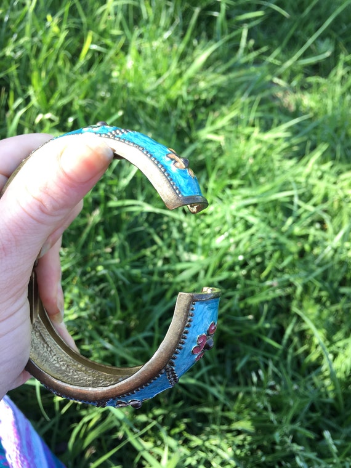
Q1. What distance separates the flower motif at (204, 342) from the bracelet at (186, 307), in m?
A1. 0.01 m.

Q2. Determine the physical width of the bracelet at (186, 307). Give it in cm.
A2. 6 cm.

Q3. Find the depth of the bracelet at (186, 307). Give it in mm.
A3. 185 mm.

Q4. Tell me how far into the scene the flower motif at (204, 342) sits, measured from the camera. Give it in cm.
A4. 19 cm.

